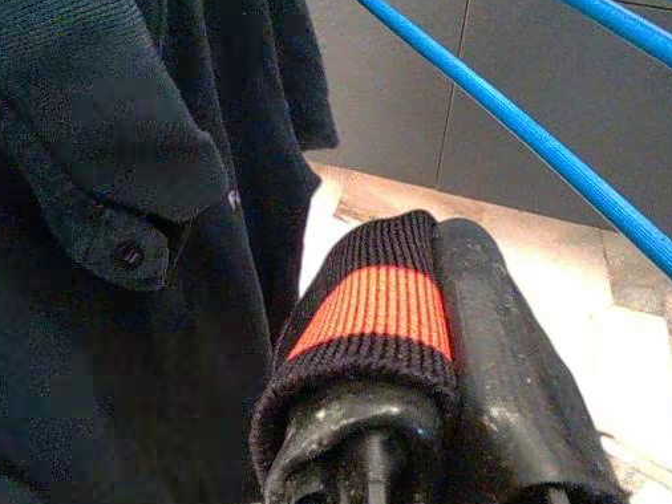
- Need depth of point (642, 390) from the camera. Use inches.
= 33.3
- how much further back is point (489, 17) compared to point (275, 49)
Use inches.
= 13.7
- Point (490, 35) vs point (543, 488): is the first one nearer the camera?
= Nope
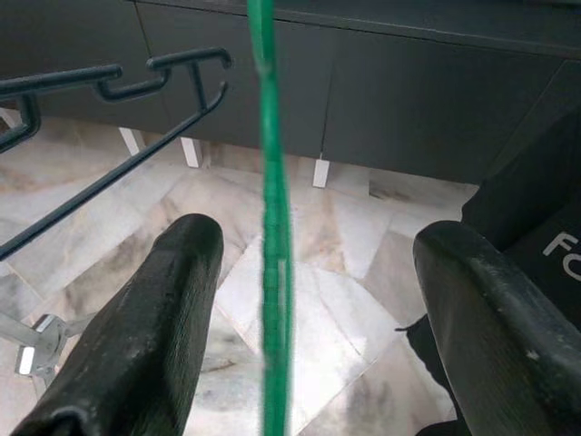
- Need depth of point (109, 246) from the camera. Use inches.
= 40.0
- how much further back is point (342, 209) compared to point (48, 344)
Use inches.
= 21.5
- Point (360, 252) vs point (164, 264): is the first one nearer the camera?
= Nope
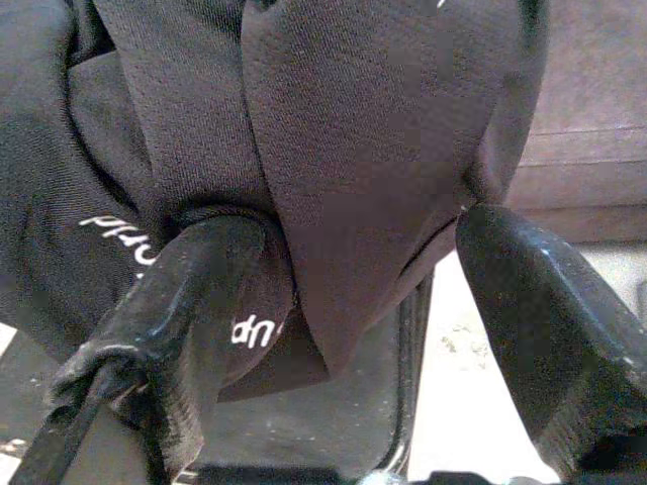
- Need depth of point (567, 334) from the camera. Use inches.
= 2.4
